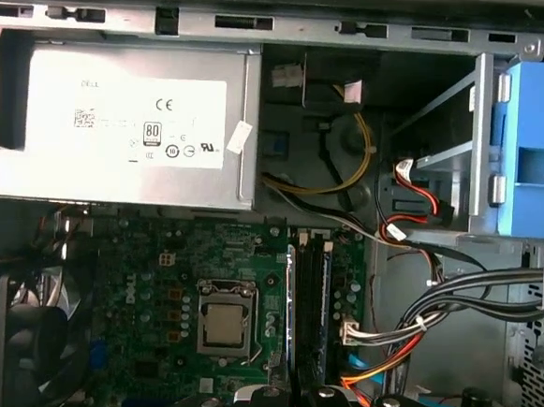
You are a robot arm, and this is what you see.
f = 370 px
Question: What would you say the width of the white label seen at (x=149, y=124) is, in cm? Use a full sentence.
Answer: The physical width of the white label seen at (x=149, y=124) comes out to 4.2cm.

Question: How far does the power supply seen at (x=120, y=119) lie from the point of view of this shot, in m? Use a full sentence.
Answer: From the lens, the power supply seen at (x=120, y=119) is about 0.181m away.

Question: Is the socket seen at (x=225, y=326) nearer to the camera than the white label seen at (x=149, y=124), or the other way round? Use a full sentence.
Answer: From the camera's viewpoint, the closer of the white label seen at (x=149, y=124) and the socket seen at (x=225, y=326) is the white label.

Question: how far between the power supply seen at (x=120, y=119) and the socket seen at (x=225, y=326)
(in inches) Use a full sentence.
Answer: The socket seen at (x=225, y=326) lies at a distance from the power supply seen at (x=120, y=119) of about 7.8in.

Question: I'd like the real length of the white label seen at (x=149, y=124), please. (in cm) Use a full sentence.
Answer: Judging from the image, the white label seen at (x=149, y=124) is about 9.6cm long.

